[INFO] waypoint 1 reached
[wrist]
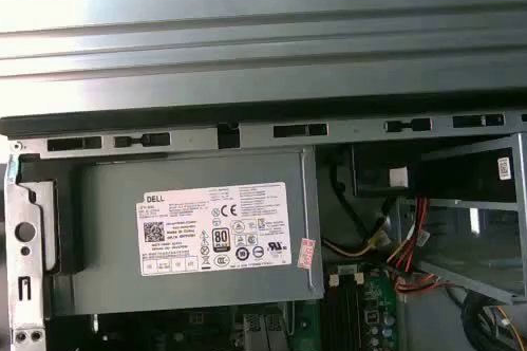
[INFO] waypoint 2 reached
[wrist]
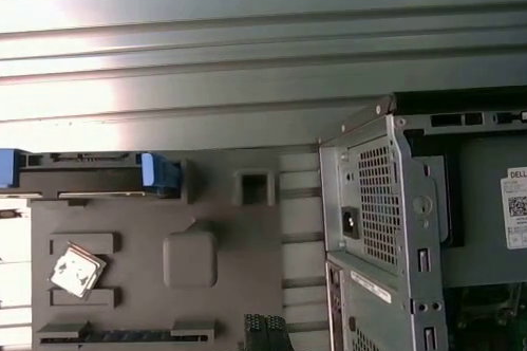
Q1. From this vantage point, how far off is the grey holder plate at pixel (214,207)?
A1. 36.9 cm

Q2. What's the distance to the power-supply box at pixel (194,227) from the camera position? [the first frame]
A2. 21.5 cm

